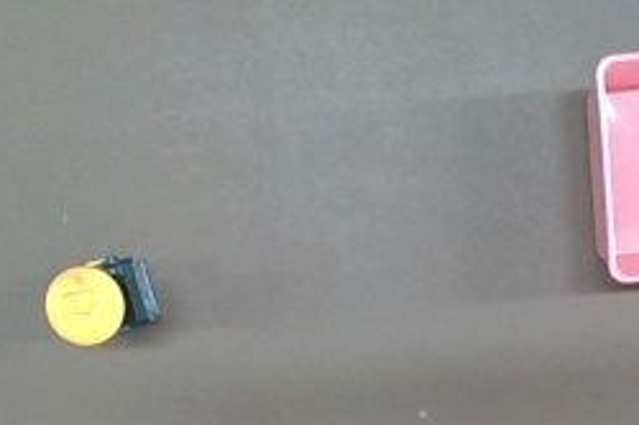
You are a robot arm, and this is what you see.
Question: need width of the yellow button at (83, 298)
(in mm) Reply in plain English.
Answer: To fit around the yellow button at (83, 298), the fingers should spread 37 millimetres.

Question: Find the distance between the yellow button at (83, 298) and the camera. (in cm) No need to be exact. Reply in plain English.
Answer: Along the camera's viewing axis, the yellow button at (83, 298) is 48 centimetres out.

